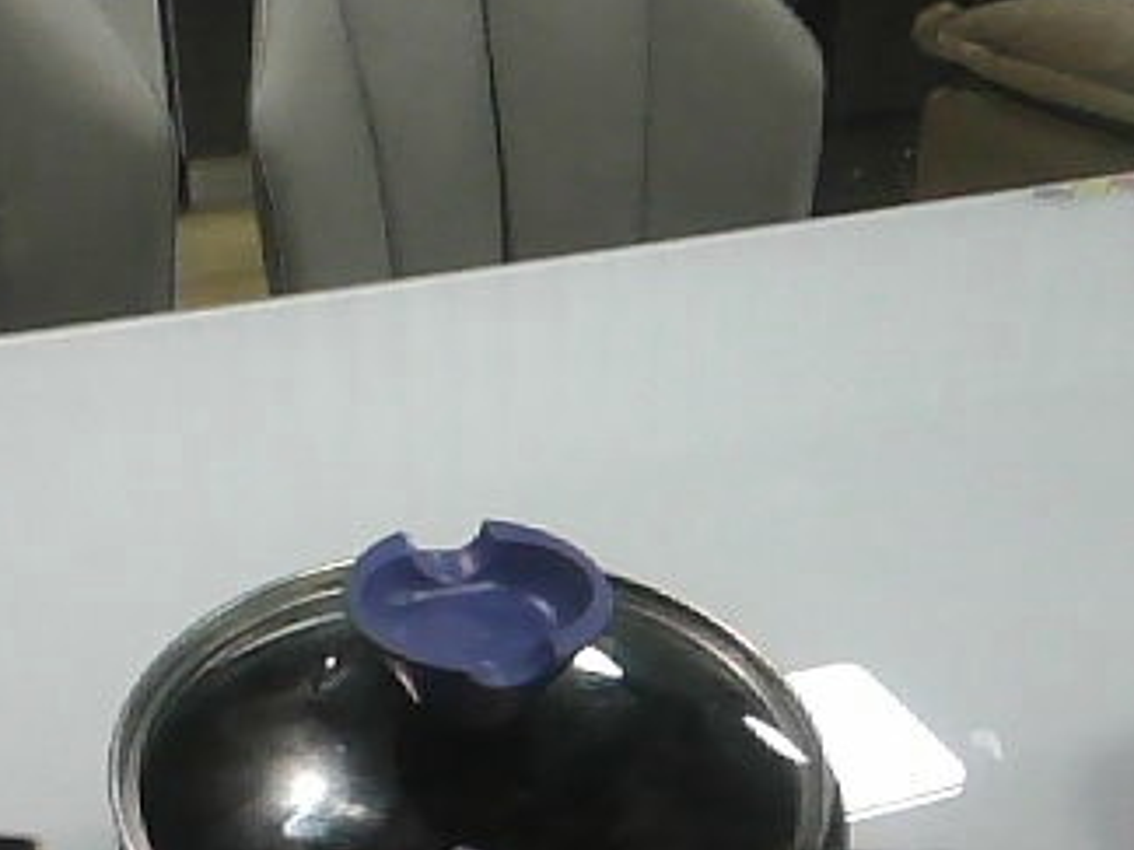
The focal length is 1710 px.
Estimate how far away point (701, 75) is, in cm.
139.4
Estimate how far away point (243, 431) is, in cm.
79.3
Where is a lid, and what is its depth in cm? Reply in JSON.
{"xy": [481, 683], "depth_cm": 37.1}
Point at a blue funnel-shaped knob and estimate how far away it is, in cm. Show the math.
Position in the image: (488, 613)
Endpoints: (348, 606), (610, 606)
Size in pixels = 610 - 348 = 262 px
Actual size ≈ 5.9 cm
Distance from the camera = focal length * actual size / size in pixels = 1710 * 5.9 / 262 = 38.5 cm
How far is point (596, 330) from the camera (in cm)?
89.1
